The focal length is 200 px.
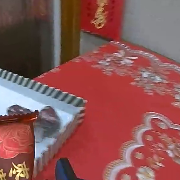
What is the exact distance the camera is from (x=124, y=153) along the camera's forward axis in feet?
0.88

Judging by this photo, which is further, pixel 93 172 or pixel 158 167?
pixel 158 167

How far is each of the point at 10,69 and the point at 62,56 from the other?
0.739ft

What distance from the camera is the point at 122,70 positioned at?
473 millimetres

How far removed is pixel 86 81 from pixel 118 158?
190mm

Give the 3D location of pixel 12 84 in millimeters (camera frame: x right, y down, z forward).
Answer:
(-136, -11, 328)

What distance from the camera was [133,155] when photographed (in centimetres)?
26.6

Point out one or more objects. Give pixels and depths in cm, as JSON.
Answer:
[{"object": "red packet", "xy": [10, 168], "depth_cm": 8.9}]

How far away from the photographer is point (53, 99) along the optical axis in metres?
0.30

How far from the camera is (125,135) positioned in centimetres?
29.6

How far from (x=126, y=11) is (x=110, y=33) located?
0.317ft

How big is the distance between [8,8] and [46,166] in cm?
46.6

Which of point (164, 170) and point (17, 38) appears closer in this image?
point (164, 170)

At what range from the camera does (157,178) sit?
23.9cm

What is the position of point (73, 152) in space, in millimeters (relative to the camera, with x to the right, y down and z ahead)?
(-19, 82, 253)

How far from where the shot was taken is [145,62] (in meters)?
0.54

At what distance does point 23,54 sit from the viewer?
62.6 cm
